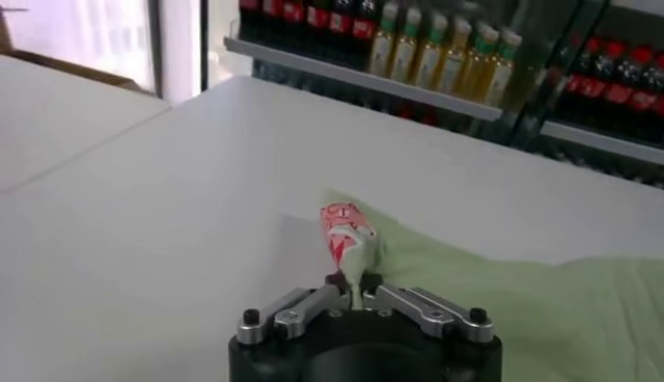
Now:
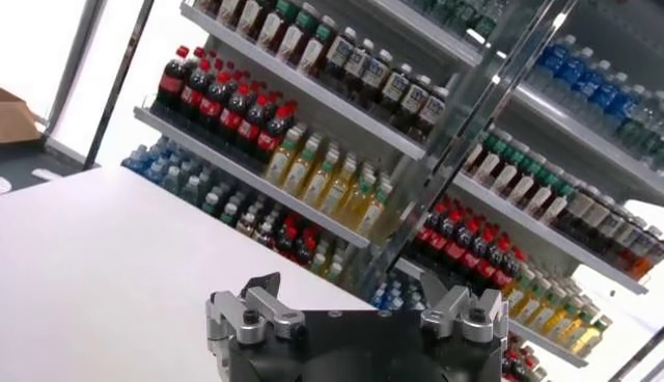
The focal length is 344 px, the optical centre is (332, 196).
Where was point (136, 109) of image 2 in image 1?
[226, 40]
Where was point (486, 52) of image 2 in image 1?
out of view
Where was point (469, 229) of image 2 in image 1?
[636, 61]
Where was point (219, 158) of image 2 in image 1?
[317, 65]
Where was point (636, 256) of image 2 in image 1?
out of view
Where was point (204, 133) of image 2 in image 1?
[296, 43]
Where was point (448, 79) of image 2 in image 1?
out of view
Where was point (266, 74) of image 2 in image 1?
out of view
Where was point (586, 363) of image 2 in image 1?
out of view
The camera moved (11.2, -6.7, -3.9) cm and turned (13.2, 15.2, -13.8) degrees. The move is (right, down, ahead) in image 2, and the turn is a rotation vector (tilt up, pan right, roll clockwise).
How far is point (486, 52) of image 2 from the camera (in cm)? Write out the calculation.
Same point in image 1: out of view, so can't triangulate
Depth ≈ 106.4 cm
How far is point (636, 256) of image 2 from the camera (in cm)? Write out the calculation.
Same point in image 1: out of view, so can't triangulate
Depth ≈ 123.1 cm
